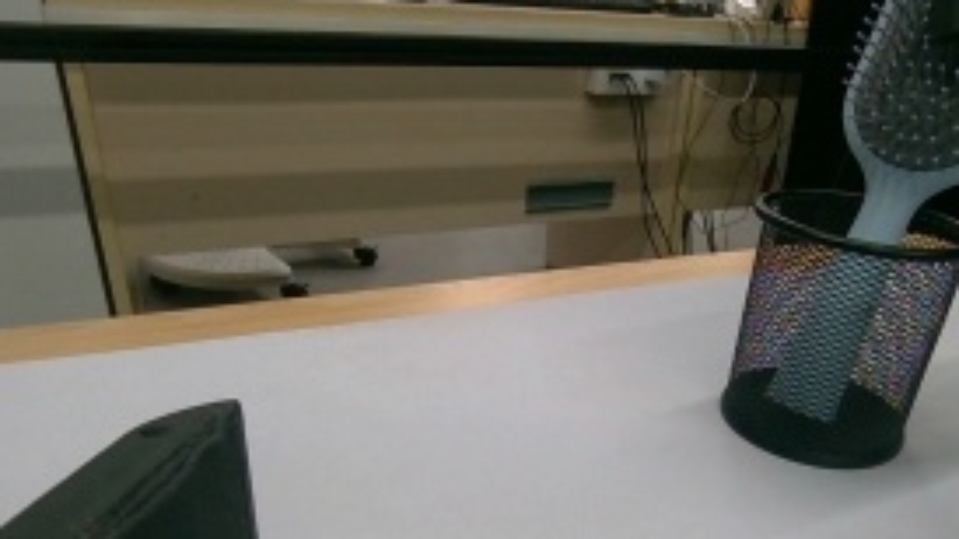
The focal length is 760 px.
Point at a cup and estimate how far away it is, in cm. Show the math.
Pixel: (848, 299)
Edge pixels: (748, 310), (932, 352)
Span in pixels = sqrt((932 - 748)^2 + (352 - 310)^2) = 189 px
Actual span ≈ 7.5 cm
Distance = focal length * actual span / span in pixels = 760 * 7.5 / 189 = 30.2 cm
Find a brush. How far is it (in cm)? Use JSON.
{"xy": [946, 92], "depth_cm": 29.4}
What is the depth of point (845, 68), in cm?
137.6
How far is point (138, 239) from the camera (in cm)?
132.0
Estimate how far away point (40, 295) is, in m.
1.25
